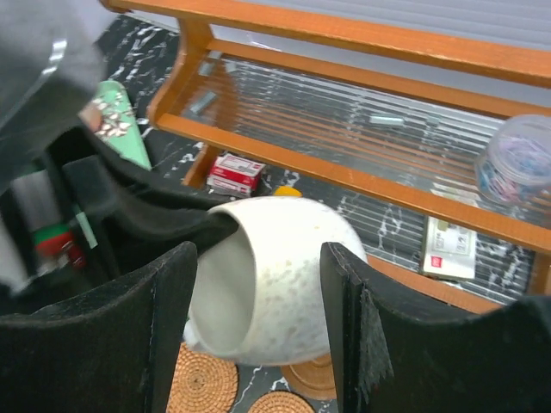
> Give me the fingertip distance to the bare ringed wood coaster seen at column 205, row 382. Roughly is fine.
roughly 358 millimeters
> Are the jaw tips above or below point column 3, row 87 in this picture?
below
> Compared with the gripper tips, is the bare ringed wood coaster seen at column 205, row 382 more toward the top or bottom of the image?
bottom
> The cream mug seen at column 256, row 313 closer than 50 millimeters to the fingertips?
yep
